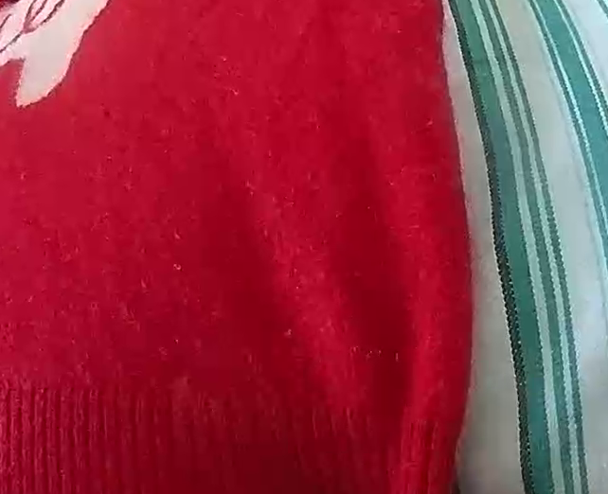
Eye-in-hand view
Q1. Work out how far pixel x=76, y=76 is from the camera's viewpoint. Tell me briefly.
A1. In camera coordinates, pixel x=76, y=76 has a depth of 19.1 cm.

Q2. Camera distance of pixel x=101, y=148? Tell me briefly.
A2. In camera coordinates, pixel x=101, y=148 has a depth of 16.2 cm.

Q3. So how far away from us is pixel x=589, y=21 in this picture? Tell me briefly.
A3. Pixel x=589, y=21 is at a depth of 13.3 cm.

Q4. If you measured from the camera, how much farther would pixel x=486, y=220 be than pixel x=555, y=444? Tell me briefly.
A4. The camera's distance to pixel x=486, y=220 is greater than its distance to pixel x=555, y=444 by 2.4 cm.

